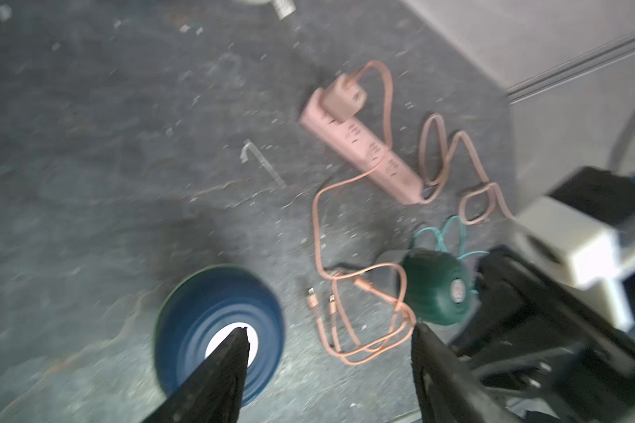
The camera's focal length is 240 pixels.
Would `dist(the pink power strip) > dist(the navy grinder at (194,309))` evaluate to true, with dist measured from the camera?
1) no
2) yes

2) yes

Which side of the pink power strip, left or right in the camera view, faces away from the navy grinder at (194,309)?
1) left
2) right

2) right

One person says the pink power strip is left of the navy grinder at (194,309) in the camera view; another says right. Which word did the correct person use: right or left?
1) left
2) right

2) right

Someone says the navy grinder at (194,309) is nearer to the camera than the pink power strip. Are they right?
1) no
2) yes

2) yes

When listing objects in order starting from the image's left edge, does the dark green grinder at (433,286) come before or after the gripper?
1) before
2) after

2) after

